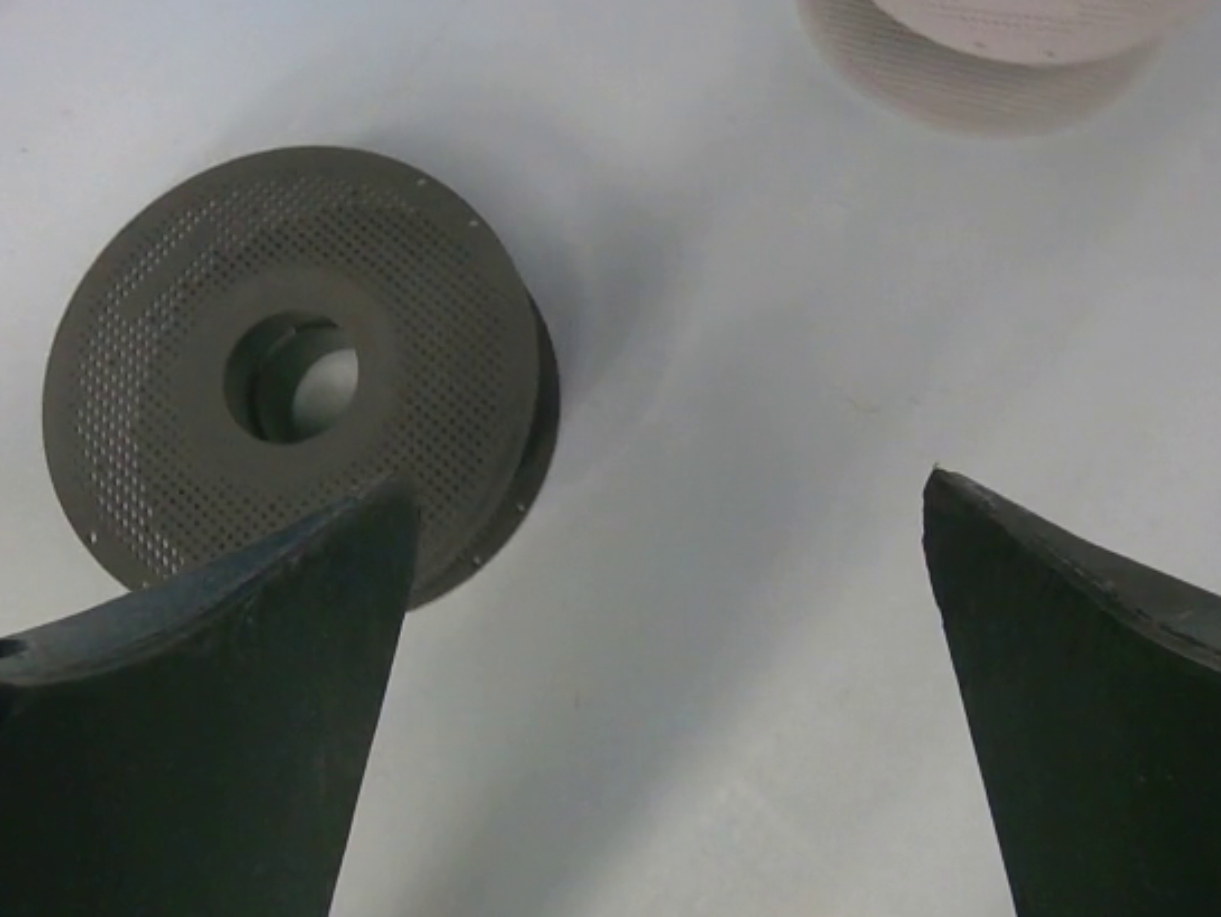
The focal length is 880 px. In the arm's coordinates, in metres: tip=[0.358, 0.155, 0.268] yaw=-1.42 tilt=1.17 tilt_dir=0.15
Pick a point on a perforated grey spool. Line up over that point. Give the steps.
Perforated grey spool: pixel (334, 247)
Where the gripper would land: (676, 586)
Error right in the picture ≈ -0.140 m
Error up in the picture ≈ 0.131 m
Picture right, in the arm's axes = (cos(yaw), sin(yaw)) = (cos(-1.42), sin(-1.42)) = (0.150, -0.989)
Picture up, in the arm's axes = (-sin(yaw), cos(yaw)) = (0.989, 0.150)
Move = error right · picture right + error up · picture up = -0.140 · (0.150, -0.989) + 0.131 · (0.989, 0.150) = (0.109, 0.158) m
New position = tip + move = (0.358, 0.155) + (0.109, 0.158) = (0.467, 0.313) m
Distance to move = √(0.109² + 0.158²) = 0.192 m
Lined up before the move (within 0.02 m)? 0.192 ≥ 0.02, so no
